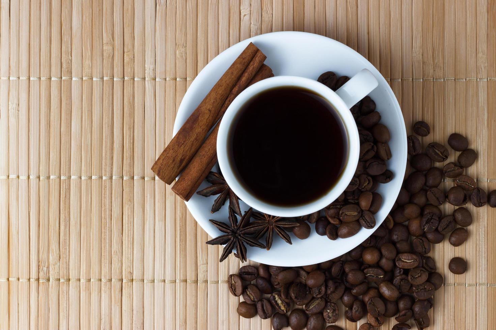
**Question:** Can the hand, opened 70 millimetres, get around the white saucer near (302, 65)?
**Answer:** No

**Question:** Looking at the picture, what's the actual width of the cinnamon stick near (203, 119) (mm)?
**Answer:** 14

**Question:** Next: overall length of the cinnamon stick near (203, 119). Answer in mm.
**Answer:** 93

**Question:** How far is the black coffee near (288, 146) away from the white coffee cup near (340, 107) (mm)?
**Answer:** 36

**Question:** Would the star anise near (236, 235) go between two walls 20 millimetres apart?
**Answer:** No

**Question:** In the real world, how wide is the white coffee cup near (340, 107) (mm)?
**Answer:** 71

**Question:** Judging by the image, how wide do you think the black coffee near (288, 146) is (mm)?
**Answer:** 64

